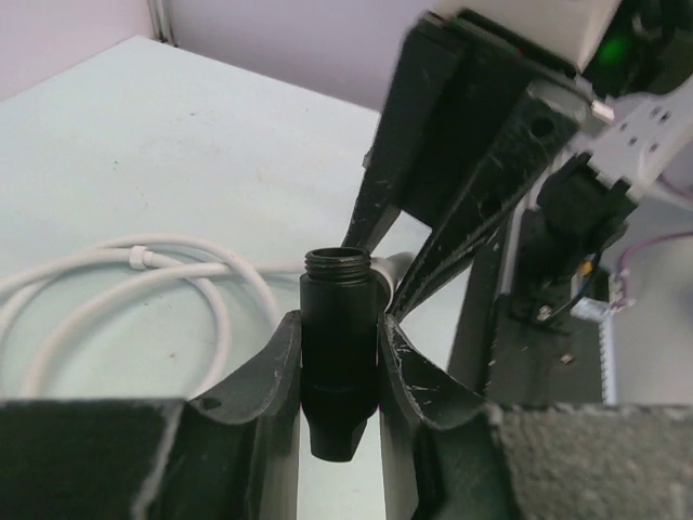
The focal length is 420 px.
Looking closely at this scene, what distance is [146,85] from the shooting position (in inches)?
27.24

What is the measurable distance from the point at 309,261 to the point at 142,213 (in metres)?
0.448

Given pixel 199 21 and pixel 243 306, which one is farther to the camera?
pixel 199 21

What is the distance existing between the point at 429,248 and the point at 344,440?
0.083 meters

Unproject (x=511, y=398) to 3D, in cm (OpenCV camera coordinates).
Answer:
(15.9, 13.2, 41.4)

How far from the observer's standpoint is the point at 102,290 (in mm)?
432

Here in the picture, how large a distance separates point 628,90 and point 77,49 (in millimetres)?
812

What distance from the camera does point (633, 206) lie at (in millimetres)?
416

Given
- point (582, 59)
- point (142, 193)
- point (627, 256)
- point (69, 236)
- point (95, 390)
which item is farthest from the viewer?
point (627, 256)

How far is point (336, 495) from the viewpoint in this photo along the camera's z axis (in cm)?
33.8

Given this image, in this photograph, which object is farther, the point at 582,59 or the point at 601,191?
the point at 601,191

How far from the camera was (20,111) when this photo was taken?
1.974 feet

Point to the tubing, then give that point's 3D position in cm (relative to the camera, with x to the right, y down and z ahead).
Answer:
[139, 257], at (-22.2, -0.7, 44.3)

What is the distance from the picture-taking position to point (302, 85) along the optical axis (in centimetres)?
82.7

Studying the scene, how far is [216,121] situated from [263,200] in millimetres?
195

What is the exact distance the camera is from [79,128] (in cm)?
59.7

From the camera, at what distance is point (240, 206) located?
1.766 ft

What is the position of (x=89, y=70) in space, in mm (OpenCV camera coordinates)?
(-434, -320, 697)
